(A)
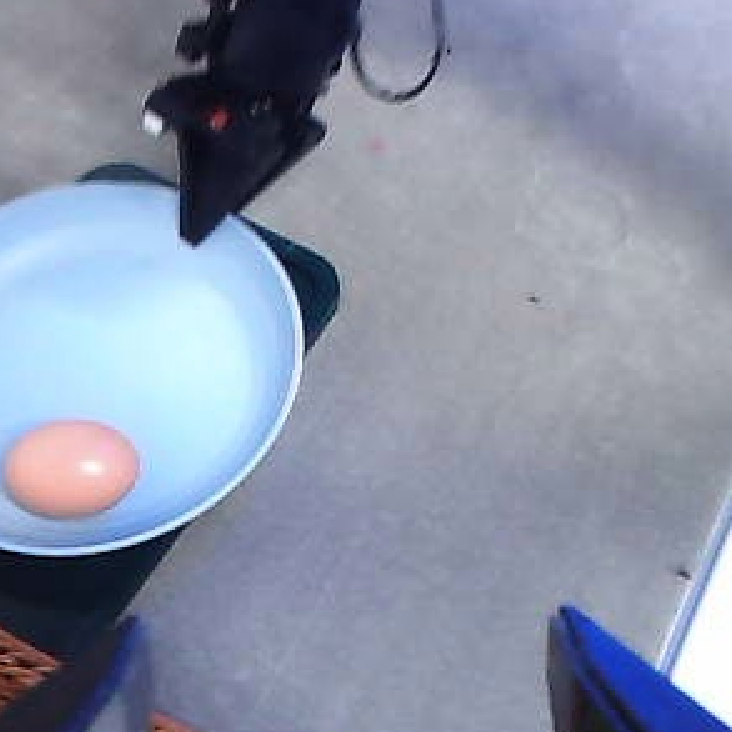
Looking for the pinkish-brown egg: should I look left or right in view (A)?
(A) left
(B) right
(A)
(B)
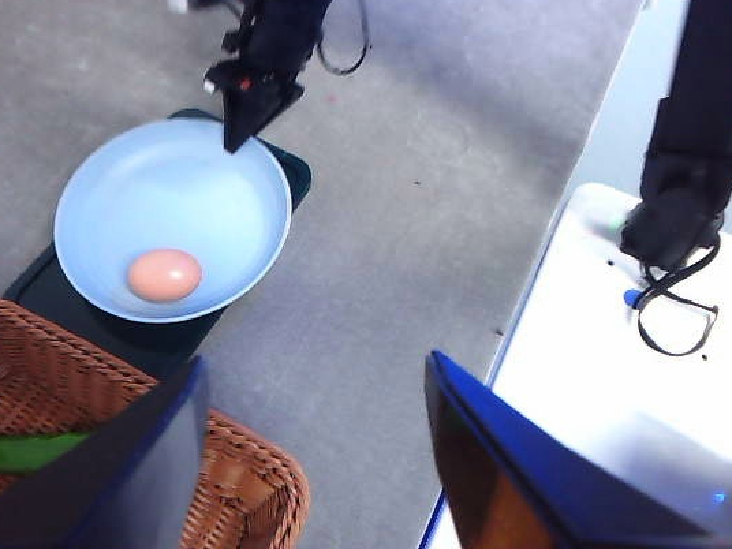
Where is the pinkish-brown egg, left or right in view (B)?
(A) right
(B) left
(B)
